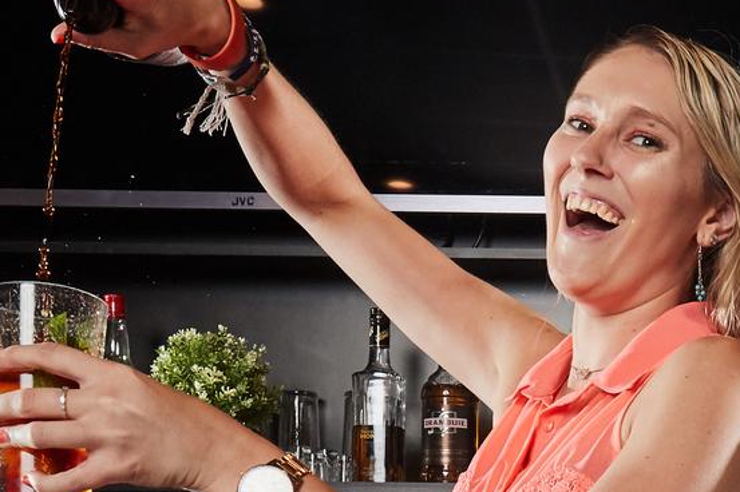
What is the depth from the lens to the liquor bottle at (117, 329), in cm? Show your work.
Opposite edges: (112, 293), (118, 362)
Actual span across the line of sight ~ 12.4 cm
Apparent span = sqrt((118 - 112)**2 + (362 - 293)**2) = 69 px
Focal length ~ 1380 px
Distance from the camera = focal length * actual span / apparent span = 1380 * 12.4 / 69 = 248.0 cm
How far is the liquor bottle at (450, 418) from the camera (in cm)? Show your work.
Opposite edges: (441, 366), (440, 482)
Actual span across the line of sight ~ 19.6 cm
Apparent span = sqrt((441 - 440)**2 + (482 - 366)**2) = 116 px
Distance from the camera = focal length * actual span / apparent span = 1380 * 19.6 / 116 = 233.2 cm
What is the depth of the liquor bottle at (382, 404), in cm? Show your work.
Opposite edges: (378, 308), (377, 482)
Actual span across the line of sight ~ 29.9 cm
Apparent span = sqrt((378 - 377)**2 + (482 - 308)**2) = 174 px
Distance from the camera = focal length * actual span / apparent span = 1380 * 29.9 / 174 = 237.1 cm
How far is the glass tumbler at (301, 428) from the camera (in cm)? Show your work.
Opposite edges: (300, 389), (300, 459)
Actual span across the line of sight ~ 12.5 cm
Apparent span = 459 - 389 = 70 px
Distance from the camera = focal length * actual span / apparent span = 1380 * 12.5 / 70 = 246.4 cm
